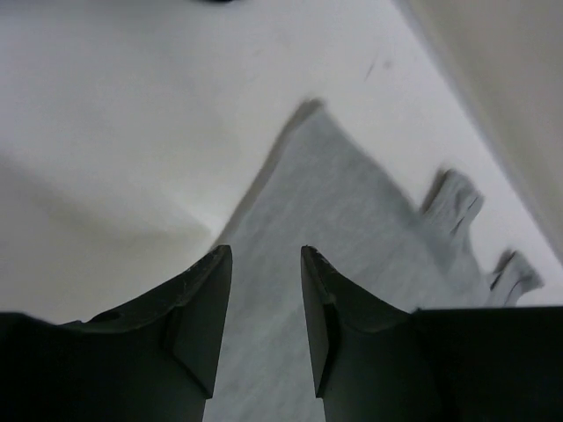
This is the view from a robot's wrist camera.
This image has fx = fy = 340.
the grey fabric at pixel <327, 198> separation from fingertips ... 4.1 inches
